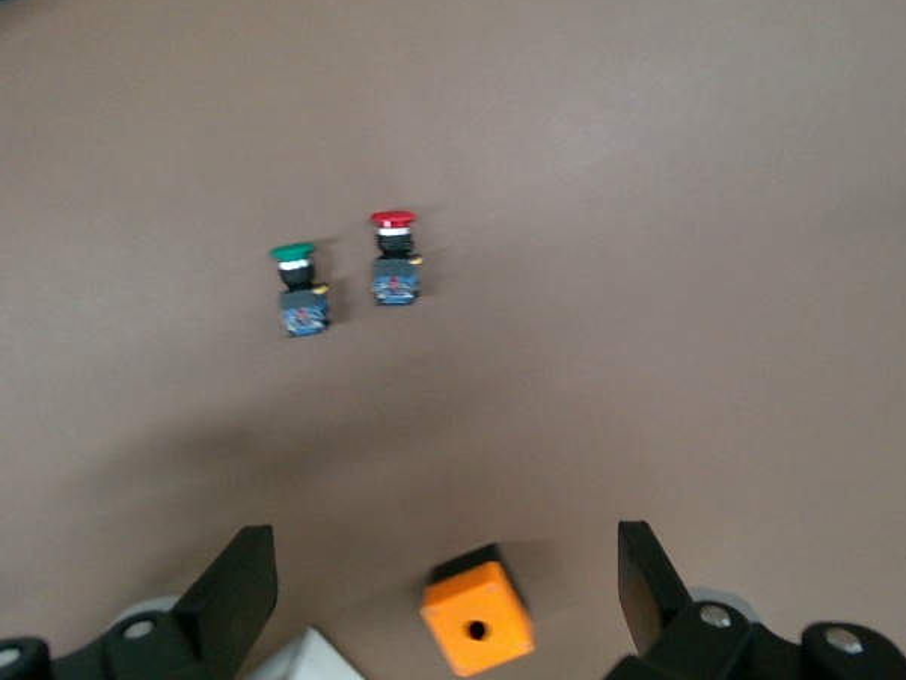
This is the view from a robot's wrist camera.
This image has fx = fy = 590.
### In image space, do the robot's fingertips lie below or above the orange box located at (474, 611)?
above

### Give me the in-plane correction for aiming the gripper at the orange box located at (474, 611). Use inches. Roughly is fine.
right by 0 inches, down by 9 inches

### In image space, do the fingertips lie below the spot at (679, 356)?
yes

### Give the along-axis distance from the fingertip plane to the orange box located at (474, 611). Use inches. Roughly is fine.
13 inches

